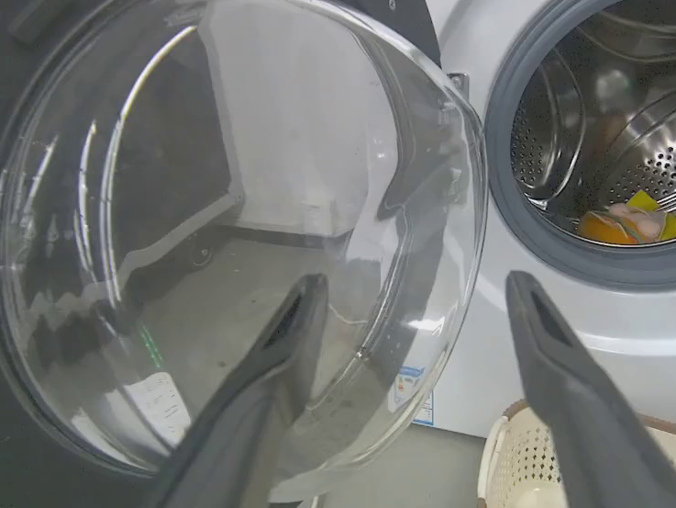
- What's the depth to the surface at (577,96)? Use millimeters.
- 724 millimeters
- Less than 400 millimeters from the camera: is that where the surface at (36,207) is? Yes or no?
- yes
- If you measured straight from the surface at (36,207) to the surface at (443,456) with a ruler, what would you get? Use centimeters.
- 65.0 centimeters
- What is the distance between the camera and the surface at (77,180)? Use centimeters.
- 20.2 centimeters
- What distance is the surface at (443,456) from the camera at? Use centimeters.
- 67.9 centimeters
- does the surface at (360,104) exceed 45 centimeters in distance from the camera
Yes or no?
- no
